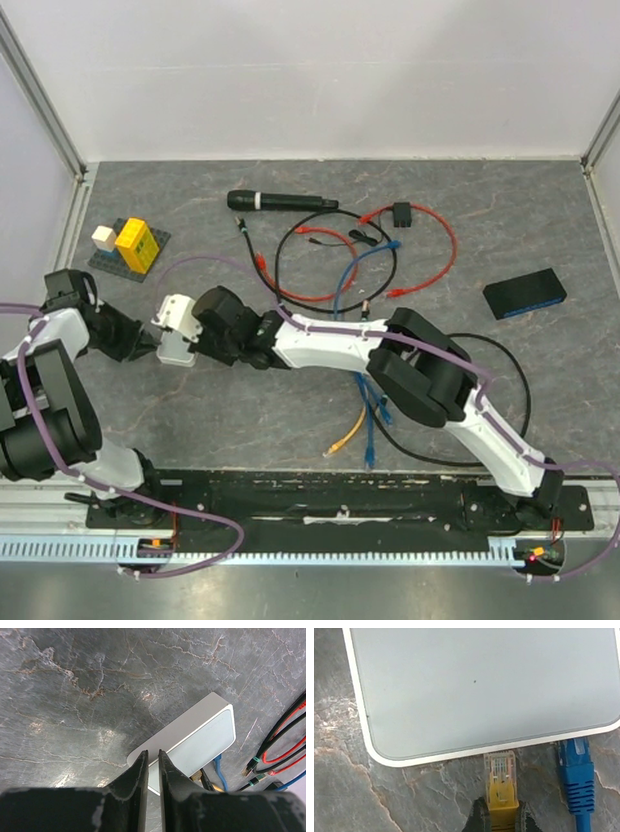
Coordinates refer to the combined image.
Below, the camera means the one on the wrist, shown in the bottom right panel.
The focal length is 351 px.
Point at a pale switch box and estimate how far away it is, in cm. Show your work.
Location: (484, 660)
Edges: (351, 672), (619, 636)
Size in the image = √((619 - 351)² + (672 - 636)²) = 270 px
Physical size ≈ 10.2 cm
Distance from the camera = focal length · physical size / size in the image = 351 · 10.2 / 270 = 13.3 cm
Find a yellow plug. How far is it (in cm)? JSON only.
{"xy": [501, 784], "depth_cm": 13.1}
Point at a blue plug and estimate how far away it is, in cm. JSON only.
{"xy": [576, 774], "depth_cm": 15.1}
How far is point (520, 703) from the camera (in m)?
0.132
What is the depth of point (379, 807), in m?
0.145
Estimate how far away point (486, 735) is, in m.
0.131
